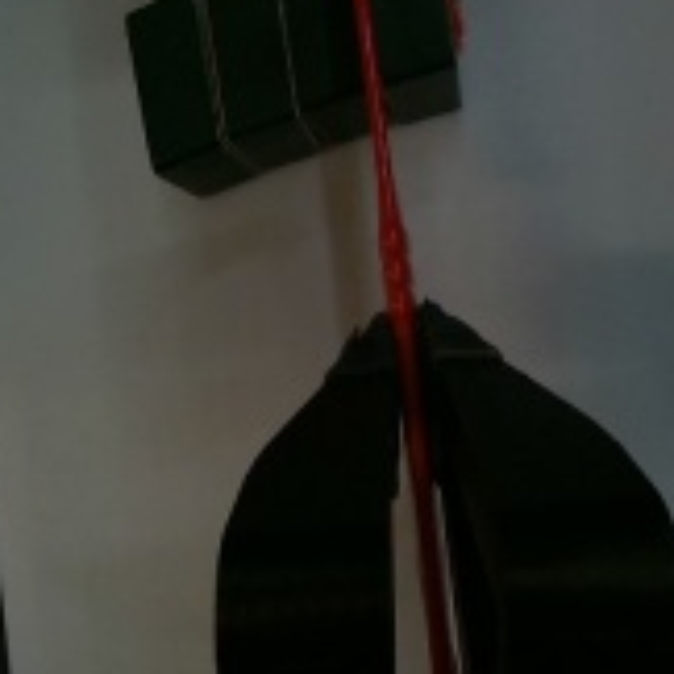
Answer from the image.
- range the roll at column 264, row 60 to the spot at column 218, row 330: 6.7cm
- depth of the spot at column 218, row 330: 20.6cm
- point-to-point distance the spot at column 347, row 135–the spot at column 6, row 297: 12.2cm
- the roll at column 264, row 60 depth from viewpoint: 16.7cm
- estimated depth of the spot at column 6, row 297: 22.1cm
